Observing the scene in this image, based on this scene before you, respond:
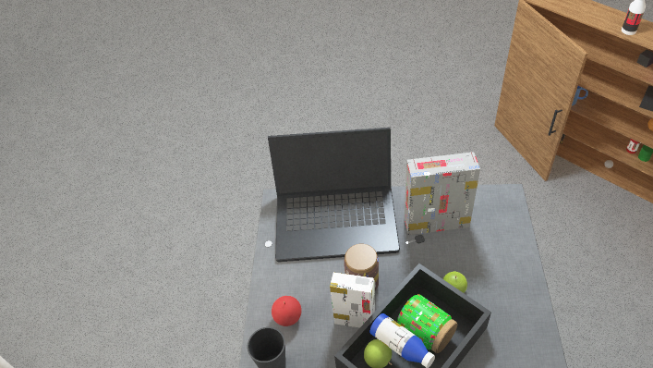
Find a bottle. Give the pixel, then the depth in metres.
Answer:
(401, 340), 1.239 metres

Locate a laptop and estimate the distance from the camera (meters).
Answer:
(332, 193), 1.633 meters

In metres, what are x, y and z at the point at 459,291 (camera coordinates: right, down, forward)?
(0.304, 0.246, 1.335)

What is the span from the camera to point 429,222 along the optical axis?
150.4 cm

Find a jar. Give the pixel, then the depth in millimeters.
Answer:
[362, 263], 1356 millimeters

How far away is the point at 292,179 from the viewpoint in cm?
160.8

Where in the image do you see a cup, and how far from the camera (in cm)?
(267, 349), 132.8 cm

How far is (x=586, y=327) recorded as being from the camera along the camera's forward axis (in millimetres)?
2217

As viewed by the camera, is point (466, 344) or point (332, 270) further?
point (332, 270)

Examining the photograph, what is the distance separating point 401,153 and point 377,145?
1.356 meters

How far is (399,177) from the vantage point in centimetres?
277.5

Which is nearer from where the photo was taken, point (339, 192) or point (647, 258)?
point (339, 192)

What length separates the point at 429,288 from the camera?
4.611 feet

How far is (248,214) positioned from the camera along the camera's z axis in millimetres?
2700

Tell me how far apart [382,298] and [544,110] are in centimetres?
147.8

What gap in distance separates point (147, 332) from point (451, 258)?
1394 millimetres

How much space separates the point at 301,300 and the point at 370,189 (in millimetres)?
378

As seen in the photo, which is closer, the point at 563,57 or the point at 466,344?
the point at 466,344

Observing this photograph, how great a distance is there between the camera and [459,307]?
136.2 cm

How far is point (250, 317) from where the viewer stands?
1418mm

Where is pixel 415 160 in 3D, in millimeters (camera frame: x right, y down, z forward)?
(212, -56, 1396)
